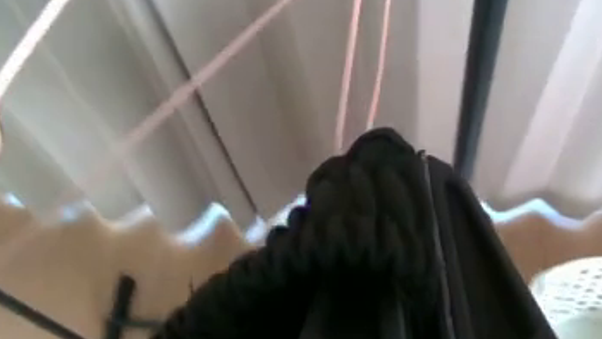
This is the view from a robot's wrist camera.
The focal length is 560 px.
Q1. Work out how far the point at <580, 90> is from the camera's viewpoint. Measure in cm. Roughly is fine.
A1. Close to 95 cm.

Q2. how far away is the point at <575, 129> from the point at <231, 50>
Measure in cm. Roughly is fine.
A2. My estimate is 67 cm.

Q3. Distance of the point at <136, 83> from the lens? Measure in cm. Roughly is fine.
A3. Somewhere near 105 cm.

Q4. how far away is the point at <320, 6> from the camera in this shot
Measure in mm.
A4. Roughly 855 mm.

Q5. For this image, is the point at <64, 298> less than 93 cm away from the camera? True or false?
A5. false

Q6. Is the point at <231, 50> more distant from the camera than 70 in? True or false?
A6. false

